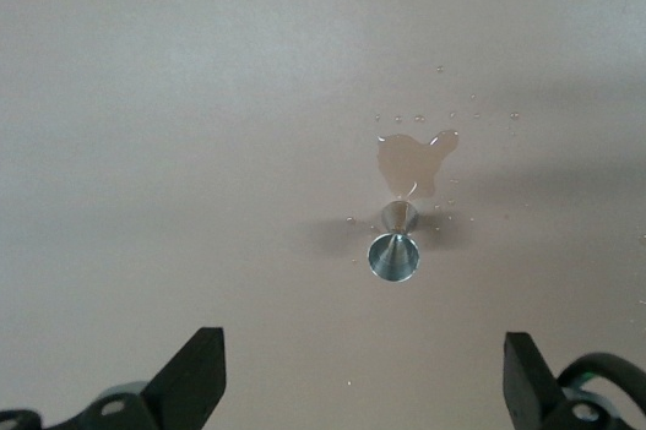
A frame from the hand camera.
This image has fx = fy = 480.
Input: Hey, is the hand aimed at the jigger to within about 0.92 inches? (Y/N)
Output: N.
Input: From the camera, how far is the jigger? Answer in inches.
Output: Around 17.5 inches.
